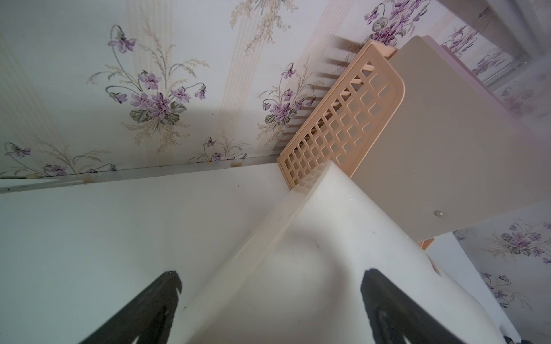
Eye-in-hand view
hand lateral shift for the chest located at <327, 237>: 35 mm to the right
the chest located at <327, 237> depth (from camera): 121 mm
